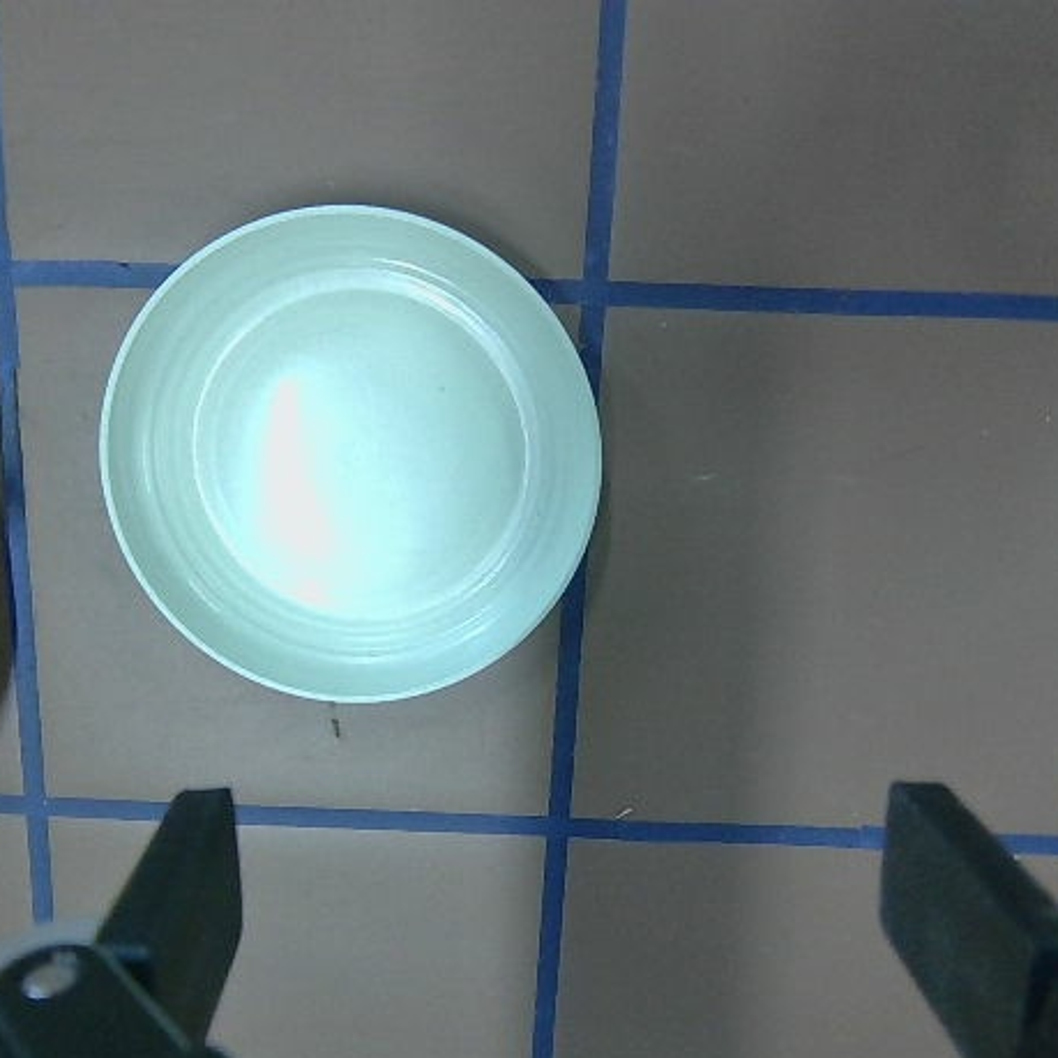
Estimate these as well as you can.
### Does the plate have a width larger than 0.47 m? Return JSON.
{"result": false}

### How far off is the plate from whoever took this picture? (in m) Roughly is fine. Return JSON.
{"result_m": 0.44}

